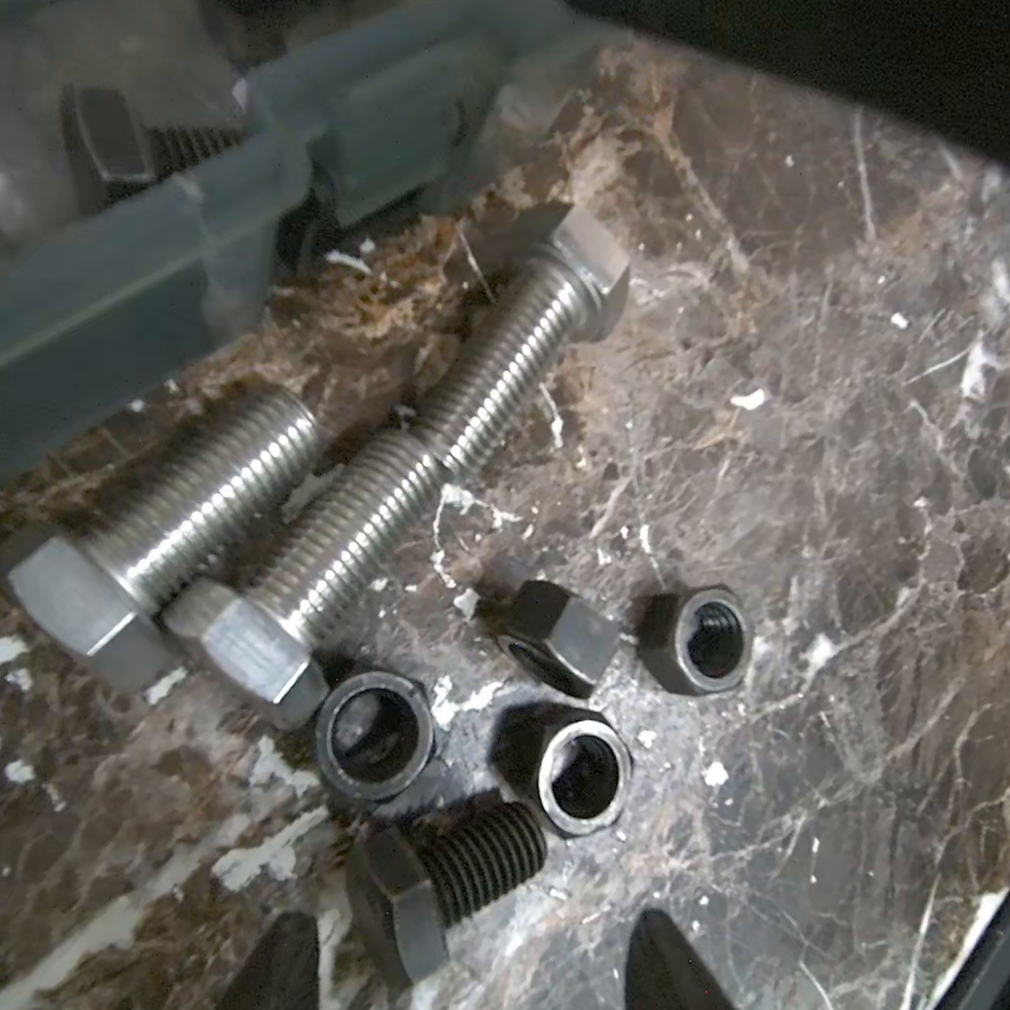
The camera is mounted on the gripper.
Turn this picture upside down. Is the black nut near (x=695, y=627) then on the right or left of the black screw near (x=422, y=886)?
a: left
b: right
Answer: a
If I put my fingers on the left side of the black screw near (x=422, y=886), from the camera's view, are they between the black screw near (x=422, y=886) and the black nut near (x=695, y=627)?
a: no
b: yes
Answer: a
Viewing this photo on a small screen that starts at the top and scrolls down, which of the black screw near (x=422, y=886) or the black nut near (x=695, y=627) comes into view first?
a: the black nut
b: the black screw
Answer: a
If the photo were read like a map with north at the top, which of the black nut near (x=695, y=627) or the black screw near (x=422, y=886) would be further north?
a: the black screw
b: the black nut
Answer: b
